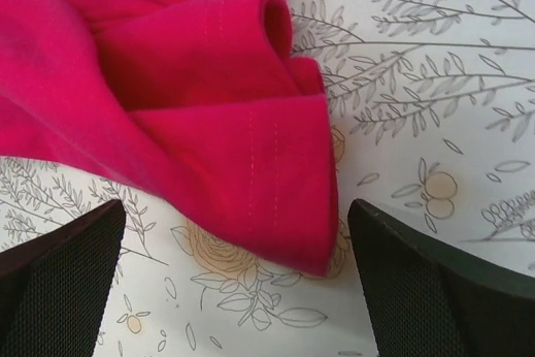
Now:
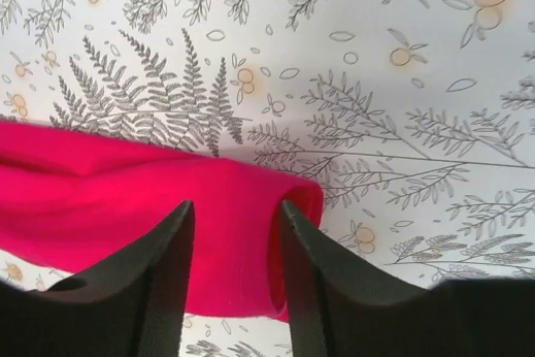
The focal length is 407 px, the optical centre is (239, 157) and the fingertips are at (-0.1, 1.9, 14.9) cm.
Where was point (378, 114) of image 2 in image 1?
out of view
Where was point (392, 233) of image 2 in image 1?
[489, 184]
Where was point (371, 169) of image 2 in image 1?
[468, 70]
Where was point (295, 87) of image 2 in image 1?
out of view
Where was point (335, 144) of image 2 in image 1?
[413, 31]
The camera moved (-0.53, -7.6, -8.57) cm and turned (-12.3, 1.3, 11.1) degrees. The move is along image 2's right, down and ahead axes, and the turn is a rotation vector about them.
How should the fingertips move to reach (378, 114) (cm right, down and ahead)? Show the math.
Same point in image 1: out of view, so can't triangulate
Depth by eye ≈ 19.8 cm
Right of the camera = (x − centre x) × depth ÷ focal length = (378 − 239) × 19.8 ÷ 407 = 6.8 cm
Down from the camera = (y − centre y) × depth ÷ focal length = (114 − 157) × 19.8 ÷ 407 = -2.1 cm
Offset = (right, down, depth) − fingertips = (6.8, -2.1, 19.8) − (-0.1, 1.9, 14.9) = (6.9, -4.0, 4.9) cm
Between the fingers? no
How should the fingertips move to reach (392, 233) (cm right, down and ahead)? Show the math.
Same point in image 1: (489, 184)
Lens distortion: small
Without the rotation = (489, 184) rotated by (12.3, -1.3, -11.1) degrees = (474, 48)
Shift in y = 48 − 233 = -185 px
Pixels from centre = 48 − 157 = -109 px
Depth = (focal length × move down − pixels from centre × move ahead) ÷ shift = (407 × (-7.6) − (-109) × (-8.57)) ÷ (-185) = (-3093.2 − 934.13) ÷ (-185) = -4027.33 ÷ (-185) = 21.8 cm
Right of the camera = (x − centre x) × depth ÷ focal length = (392 − 239) × 21.8 ÷ 407 = 8.2 cm
Down from the camera = (y − centre y) × depth ÷ focal length = (233 − 157) × 21.8 ÷ 407 = 4.1 cm
Offset = (right, down, depth) − fingertips = (8.2, 4.1, 21.8) − (-0.1, 1.9, 14.9) = (8.3, 2.2, 6.9) cm
Between the fingers? no
